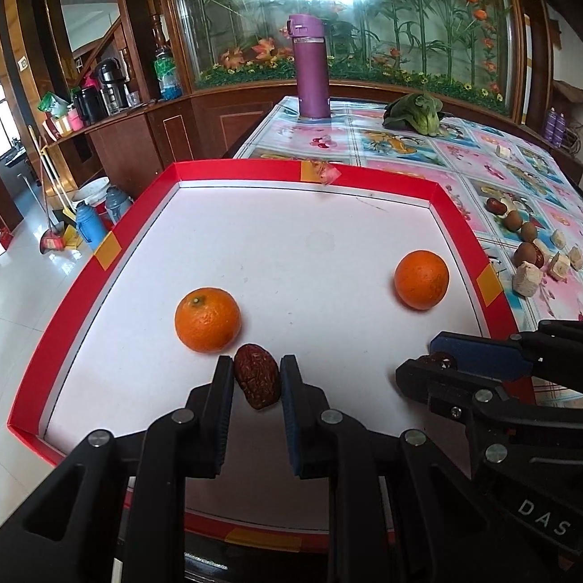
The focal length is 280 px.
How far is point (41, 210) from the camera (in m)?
2.38
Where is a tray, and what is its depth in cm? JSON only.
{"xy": [370, 177], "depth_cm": 22.1}
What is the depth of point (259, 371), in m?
0.12
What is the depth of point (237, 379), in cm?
11.8
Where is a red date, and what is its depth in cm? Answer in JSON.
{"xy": [256, 381], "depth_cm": 11.3}
